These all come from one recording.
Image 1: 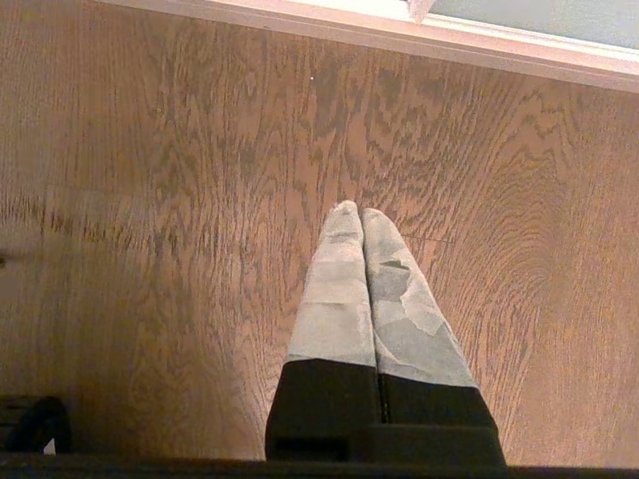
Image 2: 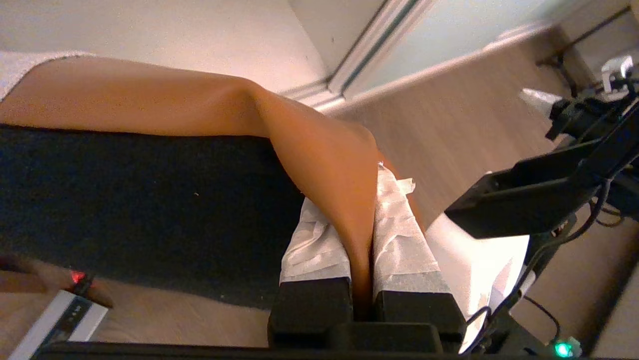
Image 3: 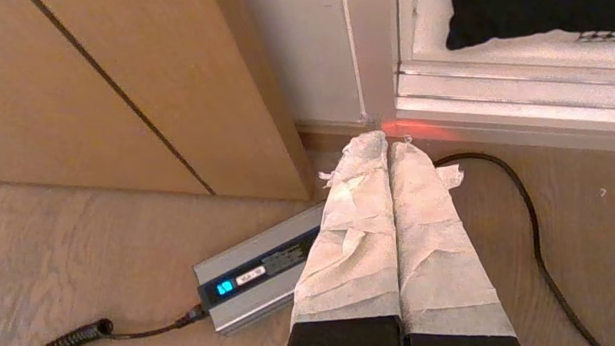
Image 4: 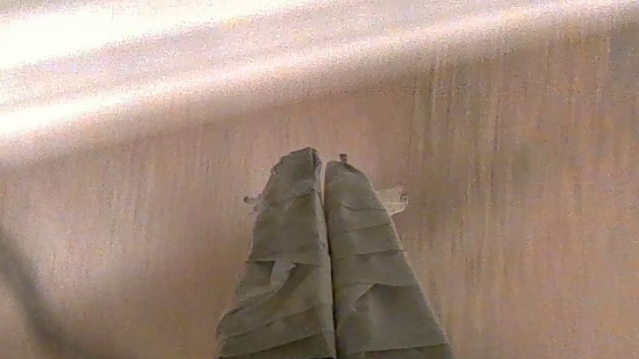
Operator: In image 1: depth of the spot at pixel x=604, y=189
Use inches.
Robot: Somewhere near 22.0 inches.
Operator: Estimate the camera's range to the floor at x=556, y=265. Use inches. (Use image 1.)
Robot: That's 22.5 inches.
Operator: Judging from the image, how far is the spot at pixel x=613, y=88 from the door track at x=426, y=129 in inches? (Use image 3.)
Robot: About 11.2 inches.
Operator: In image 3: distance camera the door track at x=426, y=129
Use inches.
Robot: Roughly 31.0 inches.
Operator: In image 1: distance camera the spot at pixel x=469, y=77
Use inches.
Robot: I'd estimate 20.8 inches.
